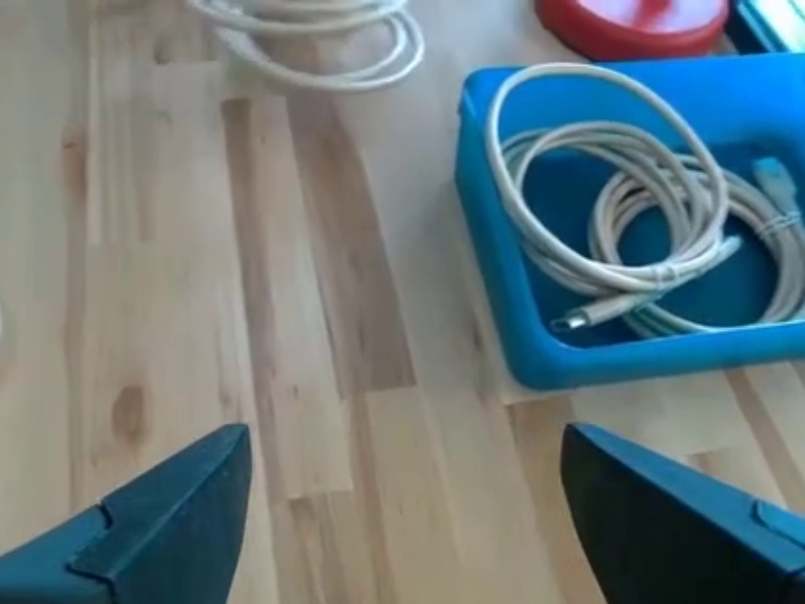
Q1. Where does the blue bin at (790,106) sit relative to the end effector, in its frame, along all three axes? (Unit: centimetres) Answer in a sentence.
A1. The move that takes the tool tip to the blue bin, in its own frame, is 28.0 cm to the right, 5.9 cm up and 34.4 cm forward.

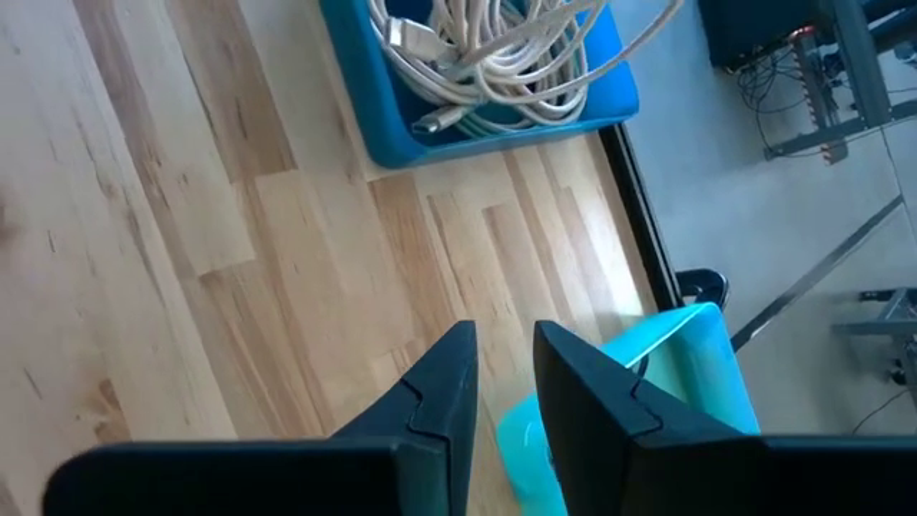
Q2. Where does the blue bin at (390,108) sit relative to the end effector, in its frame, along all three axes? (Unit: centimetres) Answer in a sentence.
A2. The move that takes the tool tip to the blue bin at (390,108), in its own frame, is 5.9 cm to the left, 4.1 cm up and 21.0 cm forward.

